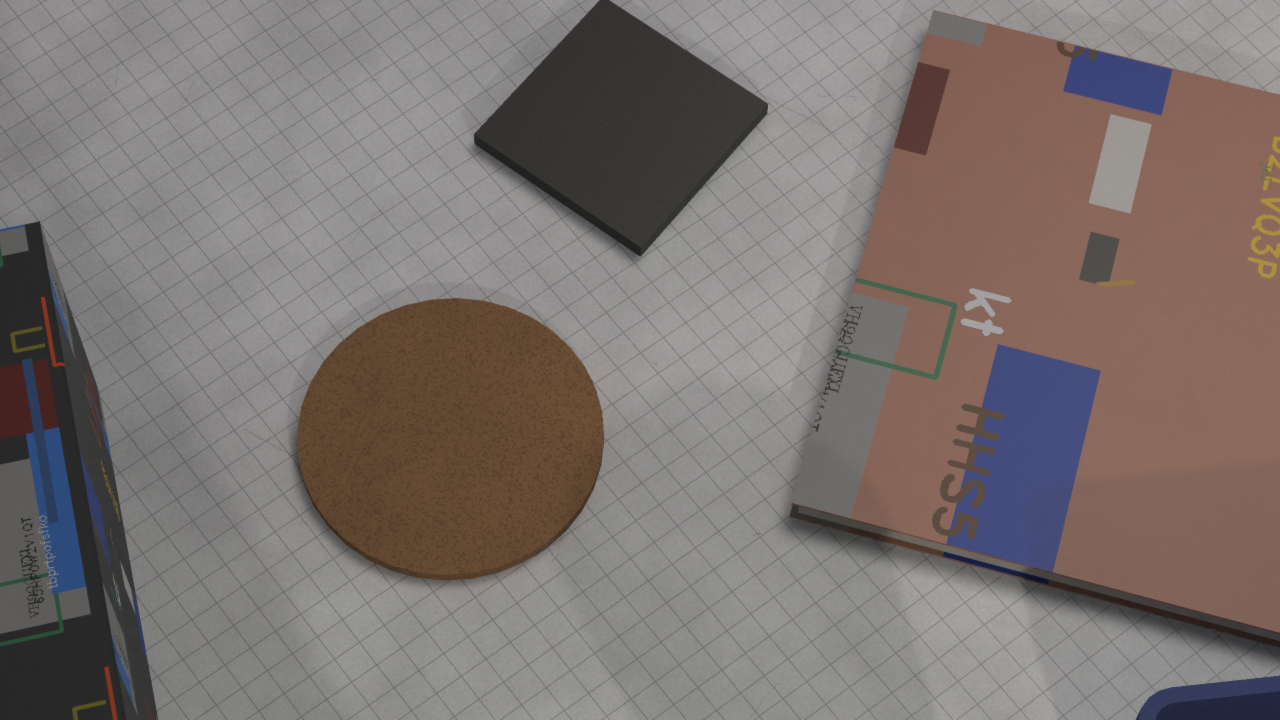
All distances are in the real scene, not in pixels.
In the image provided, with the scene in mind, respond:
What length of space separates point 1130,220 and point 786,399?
0.11m

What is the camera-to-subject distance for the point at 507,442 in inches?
31.10

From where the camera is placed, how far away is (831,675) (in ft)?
2.51

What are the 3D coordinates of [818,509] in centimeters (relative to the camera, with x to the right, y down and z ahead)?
(4.9, 4.1, 77.6)

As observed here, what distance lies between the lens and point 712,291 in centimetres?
81.7

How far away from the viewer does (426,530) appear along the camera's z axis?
0.78m

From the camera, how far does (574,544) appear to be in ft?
2.56

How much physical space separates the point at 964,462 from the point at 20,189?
286mm

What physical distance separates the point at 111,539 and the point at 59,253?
0.415 ft

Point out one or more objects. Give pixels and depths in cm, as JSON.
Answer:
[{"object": "tile", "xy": [621, 125], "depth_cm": 83.6}]

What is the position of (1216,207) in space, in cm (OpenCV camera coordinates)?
(16.7, -4.4, 82.1)

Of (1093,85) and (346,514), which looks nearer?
(346,514)

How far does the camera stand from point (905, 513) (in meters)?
0.78

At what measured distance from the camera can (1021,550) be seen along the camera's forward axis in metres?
0.77

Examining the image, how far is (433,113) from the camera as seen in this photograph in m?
0.84

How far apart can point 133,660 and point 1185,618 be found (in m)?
0.28

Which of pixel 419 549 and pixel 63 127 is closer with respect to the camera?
pixel 419 549

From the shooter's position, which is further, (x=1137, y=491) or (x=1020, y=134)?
(x=1020, y=134)
